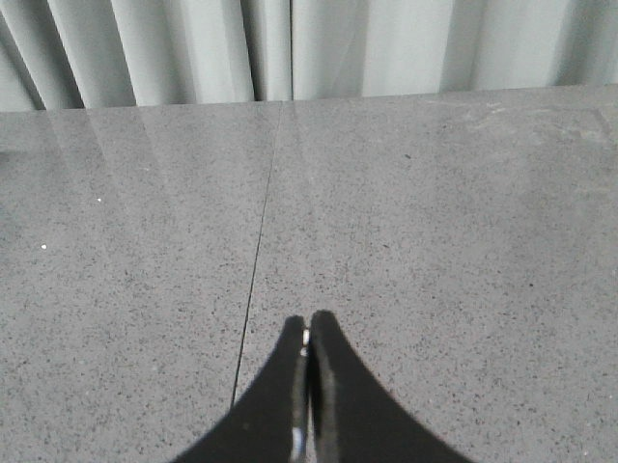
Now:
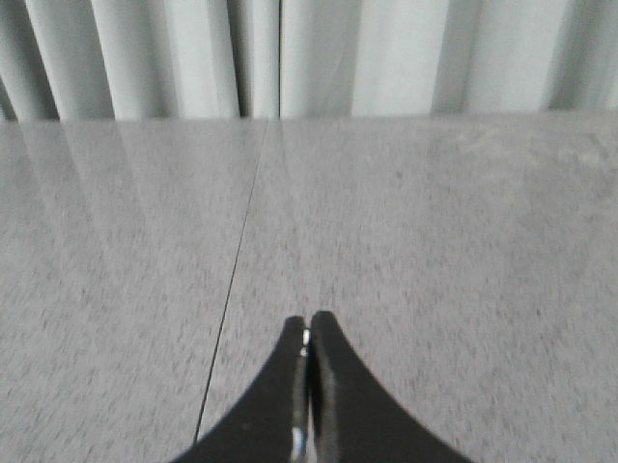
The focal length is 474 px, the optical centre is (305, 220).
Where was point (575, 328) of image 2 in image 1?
[564, 298]
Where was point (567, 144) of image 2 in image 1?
[570, 121]
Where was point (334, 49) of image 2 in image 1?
[344, 32]
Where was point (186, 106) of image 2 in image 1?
[204, 92]
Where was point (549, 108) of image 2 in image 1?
[556, 84]
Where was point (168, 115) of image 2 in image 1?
[187, 101]
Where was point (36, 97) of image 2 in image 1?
[62, 87]
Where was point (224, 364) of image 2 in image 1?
[254, 333]
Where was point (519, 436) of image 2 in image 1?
[508, 392]
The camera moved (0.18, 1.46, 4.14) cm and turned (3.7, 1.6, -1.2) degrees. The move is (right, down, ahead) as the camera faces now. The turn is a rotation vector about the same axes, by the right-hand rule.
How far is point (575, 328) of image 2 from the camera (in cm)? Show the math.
Same point in image 1: (564, 298)
Lens distortion: small
With the camera's turn undone = (564, 298) rotated by (-3.7, -1.6, 1.2) degrees = (548, 334)
Disparity in x = 548 − 575 = -27 px
Pixels from centre = 548 − 305 = 243 px
Depth = (focal length × move right − pixels from centre × move ahead) / disparity = (474 × 0.18 − 243 × 4.14) / (-27) = (85.32 − 1006.02) / (-27) = -920.7 / (-27) = 34.1 cm
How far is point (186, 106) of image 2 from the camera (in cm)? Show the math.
Same point in image 1: (204, 92)
Lens distortion: small
With the camera's turn undone = (204, 92) rotated by (-3.7, -1.6, 1.2) degrees = (194, 121)
Disparity in y = 121 − 106 = 15 px
Pixels from centre = 121 − 220 = -99 px
Depth = (focal length × move down − pixels from centre × move ahead) / disparity = (474 × 1.46 − (-99) × 4.14) / 15 = (692.04 − (-409.86)) / 15 = 1101.9 / 15 = 73.5 cm
